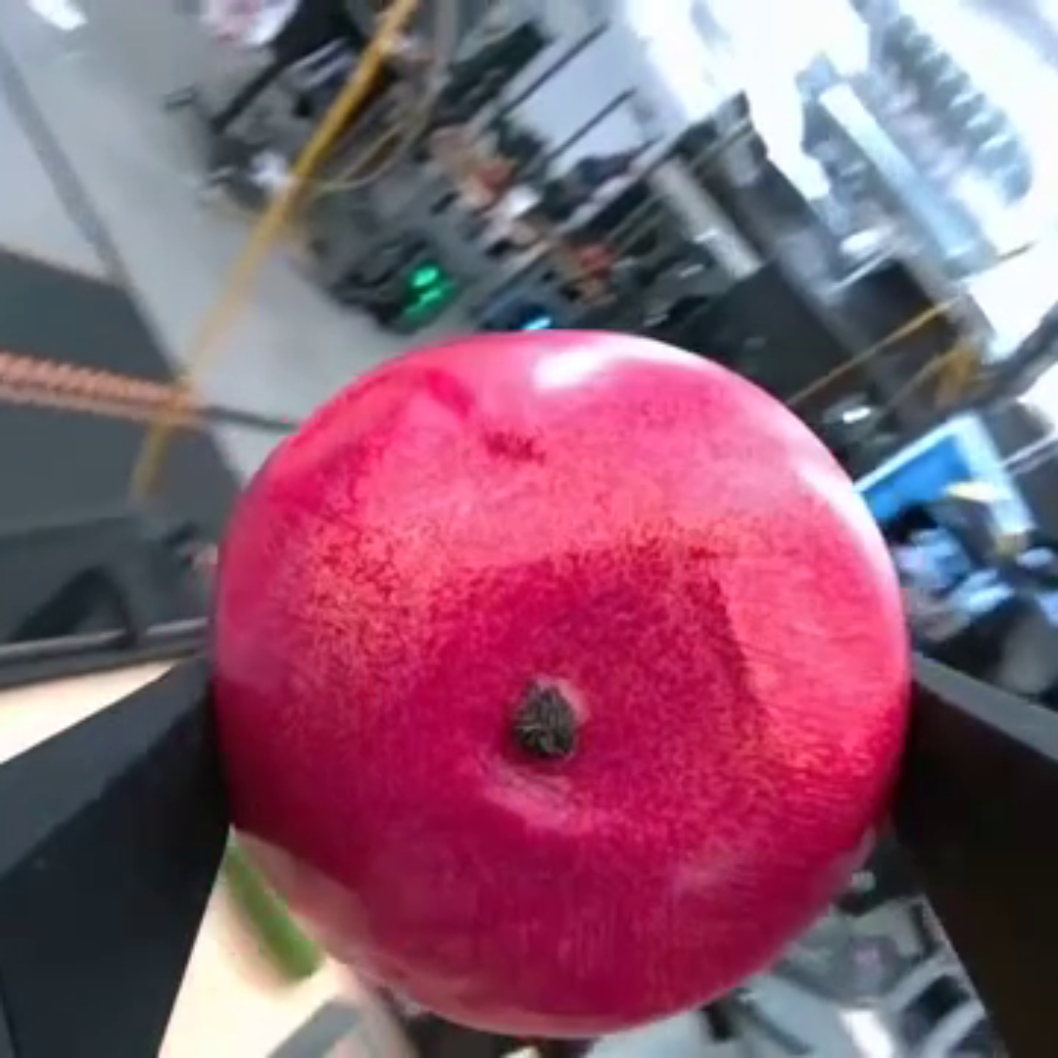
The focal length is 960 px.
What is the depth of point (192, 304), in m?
3.285
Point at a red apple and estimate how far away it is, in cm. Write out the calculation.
Position in the image: (559, 648)
Endpoints: (216, 684), (906, 684)
Size in the image = 906 − 216 = 690 px
Actual size ≈ 6.6 cm
Depth = focal length × actual size / size in the image = 960 × 6.6 / 690 = 9.2 cm
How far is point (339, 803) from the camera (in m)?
0.087
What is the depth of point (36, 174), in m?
2.917
